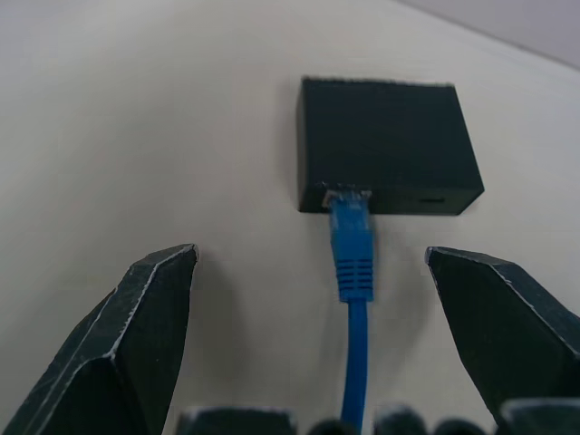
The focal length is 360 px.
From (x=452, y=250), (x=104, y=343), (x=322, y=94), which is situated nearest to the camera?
(x=104, y=343)

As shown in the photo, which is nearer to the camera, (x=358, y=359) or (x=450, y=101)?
(x=358, y=359)

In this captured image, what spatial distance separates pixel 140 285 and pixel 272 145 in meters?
0.080

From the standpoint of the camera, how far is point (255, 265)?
11.2cm

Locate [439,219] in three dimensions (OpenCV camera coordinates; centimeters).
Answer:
(5.5, 0.1, 12.5)

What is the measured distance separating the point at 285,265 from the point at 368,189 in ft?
0.115

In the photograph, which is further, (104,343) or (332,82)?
(332,82)

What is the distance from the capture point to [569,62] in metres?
0.180

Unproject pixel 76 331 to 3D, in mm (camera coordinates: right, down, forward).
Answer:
(-36, 20, 60)

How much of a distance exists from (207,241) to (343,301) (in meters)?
0.046

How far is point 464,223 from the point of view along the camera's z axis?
125 millimetres

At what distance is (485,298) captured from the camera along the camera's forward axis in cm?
7.5

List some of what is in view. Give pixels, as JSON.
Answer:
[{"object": "blue Ethernet cable", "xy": [352, 263]}, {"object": "small black box", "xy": [384, 145]}]

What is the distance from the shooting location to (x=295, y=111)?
0.467 ft

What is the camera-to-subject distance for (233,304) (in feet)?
0.348

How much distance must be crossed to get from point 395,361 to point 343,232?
0.131ft

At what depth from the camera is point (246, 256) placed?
0.113m

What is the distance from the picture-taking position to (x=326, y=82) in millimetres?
127
